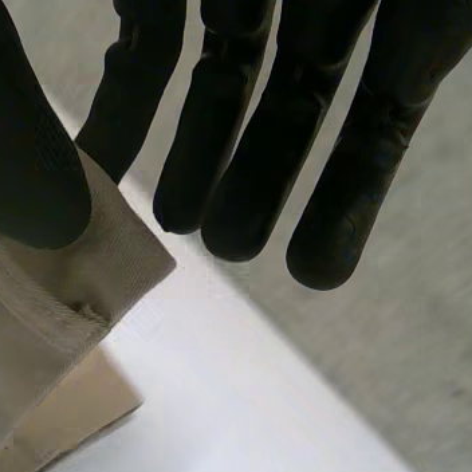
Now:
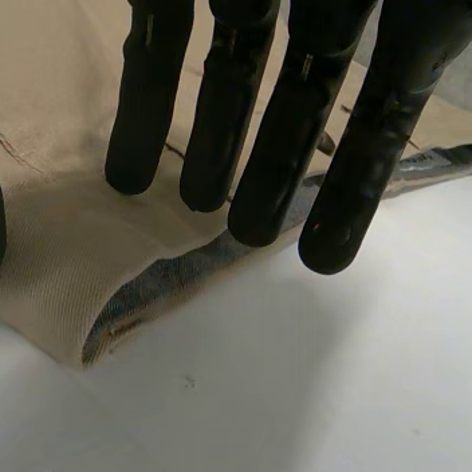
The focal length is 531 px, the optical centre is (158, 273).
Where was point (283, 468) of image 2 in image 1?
out of view
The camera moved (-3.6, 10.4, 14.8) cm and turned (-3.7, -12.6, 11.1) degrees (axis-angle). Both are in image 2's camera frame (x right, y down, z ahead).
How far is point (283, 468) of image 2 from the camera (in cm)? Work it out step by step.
Match in image 1: out of view, so can't triangulate
Depth: about 11.3 cm
